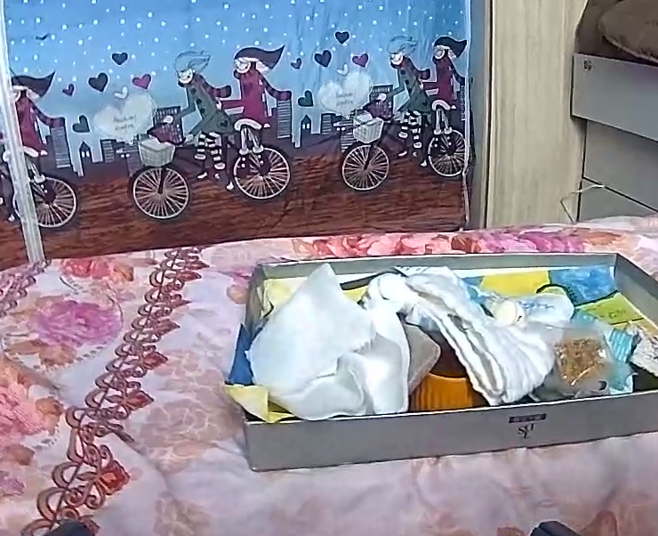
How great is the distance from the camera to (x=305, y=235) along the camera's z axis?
4.127 feet

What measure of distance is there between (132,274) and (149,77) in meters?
0.52

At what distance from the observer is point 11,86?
982mm

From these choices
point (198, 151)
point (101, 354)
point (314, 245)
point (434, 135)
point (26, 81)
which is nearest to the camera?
point (101, 354)

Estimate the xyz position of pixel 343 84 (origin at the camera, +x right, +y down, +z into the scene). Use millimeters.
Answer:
(27, -332, 1168)

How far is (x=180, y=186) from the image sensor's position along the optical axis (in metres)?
1.14

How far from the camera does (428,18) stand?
1176 millimetres

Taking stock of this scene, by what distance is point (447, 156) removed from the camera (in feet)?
4.21

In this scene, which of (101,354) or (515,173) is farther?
(515,173)

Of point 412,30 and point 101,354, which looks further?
point 412,30

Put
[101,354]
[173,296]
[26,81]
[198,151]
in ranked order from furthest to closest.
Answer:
1. [198,151]
2. [26,81]
3. [173,296]
4. [101,354]

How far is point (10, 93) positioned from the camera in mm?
985

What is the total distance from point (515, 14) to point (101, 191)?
2.778 ft

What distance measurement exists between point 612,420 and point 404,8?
95.4cm

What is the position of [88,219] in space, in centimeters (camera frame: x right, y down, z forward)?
(-41.6, -9.3, 110.8)

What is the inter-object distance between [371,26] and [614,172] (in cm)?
54.6

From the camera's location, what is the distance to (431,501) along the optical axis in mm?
352

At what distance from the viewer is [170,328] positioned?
546 mm

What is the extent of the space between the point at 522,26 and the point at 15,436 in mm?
1179

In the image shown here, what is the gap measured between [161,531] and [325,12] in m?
0.99

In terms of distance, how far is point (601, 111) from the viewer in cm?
119.4

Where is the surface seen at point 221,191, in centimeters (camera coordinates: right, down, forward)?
(-18.8, -13.7, 116.5)

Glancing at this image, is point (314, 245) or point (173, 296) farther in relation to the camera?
point (314, 245)
